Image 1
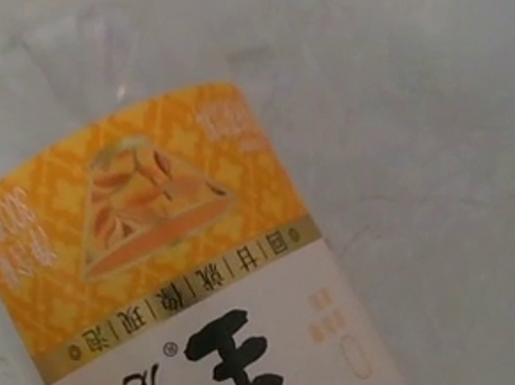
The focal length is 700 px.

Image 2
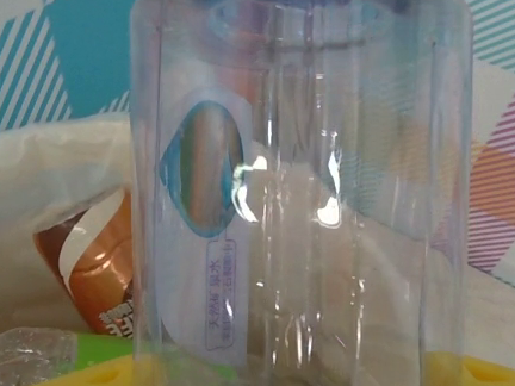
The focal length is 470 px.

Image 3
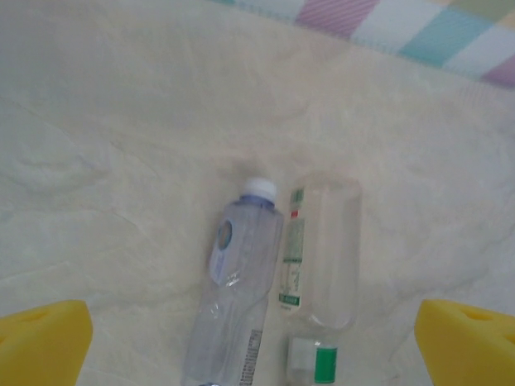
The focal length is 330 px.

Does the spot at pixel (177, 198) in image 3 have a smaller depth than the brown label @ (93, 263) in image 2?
No
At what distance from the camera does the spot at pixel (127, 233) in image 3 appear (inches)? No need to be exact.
About 11 inches
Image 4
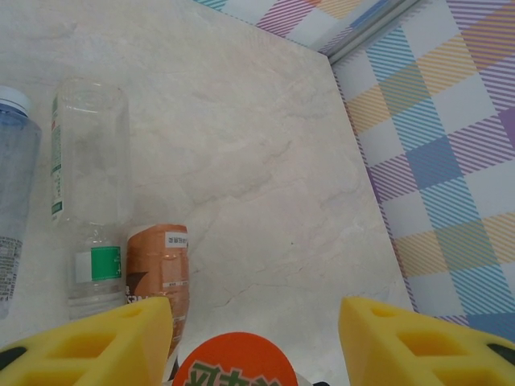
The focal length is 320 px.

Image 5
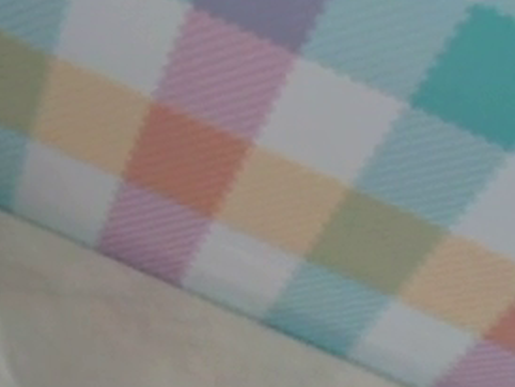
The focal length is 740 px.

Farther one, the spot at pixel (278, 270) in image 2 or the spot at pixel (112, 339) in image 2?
The spot at pixel (112, 339) in image 2
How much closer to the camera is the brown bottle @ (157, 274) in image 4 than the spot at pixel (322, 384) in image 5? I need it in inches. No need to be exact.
16 inches
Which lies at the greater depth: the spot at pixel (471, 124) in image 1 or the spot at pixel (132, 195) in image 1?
The spot at pixel (471, 124) in image 1
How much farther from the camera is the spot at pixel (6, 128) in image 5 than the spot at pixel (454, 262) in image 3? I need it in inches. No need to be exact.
9 inches
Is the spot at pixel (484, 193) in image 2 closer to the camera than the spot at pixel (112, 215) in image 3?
No
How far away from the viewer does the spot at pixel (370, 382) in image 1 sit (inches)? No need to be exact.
About 4 inches
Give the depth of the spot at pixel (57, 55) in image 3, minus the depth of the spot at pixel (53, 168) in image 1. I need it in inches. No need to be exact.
8 inches
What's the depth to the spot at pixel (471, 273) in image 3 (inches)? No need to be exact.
About 16 inches
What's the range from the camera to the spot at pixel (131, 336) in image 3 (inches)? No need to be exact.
About 10 inches
